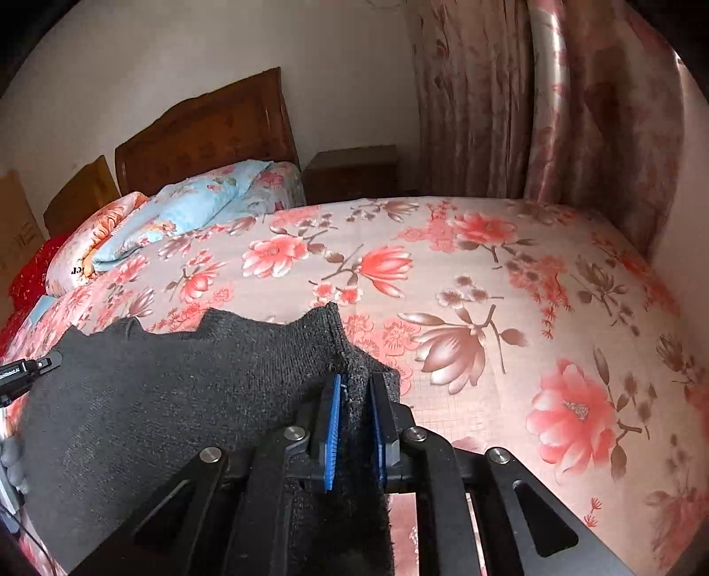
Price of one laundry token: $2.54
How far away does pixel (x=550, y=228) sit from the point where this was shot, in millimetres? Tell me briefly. The camera is separated from pixel (x=550, y=228) by 262 mm.
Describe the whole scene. A black gripper with blue-lined jaws is at a dark grey knitted garment lying on a bed with a pink flowered sheet. Part of another gripper is visible at the left edge. Behind are pillows, a wooden headboard, a small wooden cabinet, a pale wall and long patterned curtains.
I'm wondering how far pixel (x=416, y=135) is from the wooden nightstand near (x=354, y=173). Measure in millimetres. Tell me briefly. distance from the wooden nightstand near (x=354, y=173) to pixel (x=416, y=135) is roughly 507 mm
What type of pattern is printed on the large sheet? Floral
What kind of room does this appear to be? A bedroom
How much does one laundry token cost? $2.54
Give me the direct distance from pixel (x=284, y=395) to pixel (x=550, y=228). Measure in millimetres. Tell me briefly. As the crow flies, pixel (x=284, y=395) to pixel (x=550, y=228) is 340 mm.
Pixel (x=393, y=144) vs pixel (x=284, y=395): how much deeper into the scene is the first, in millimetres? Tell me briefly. How much farther pixel (x=393, y=144) is than pixel (x=284, y=395) from the camera: 1288 mm.
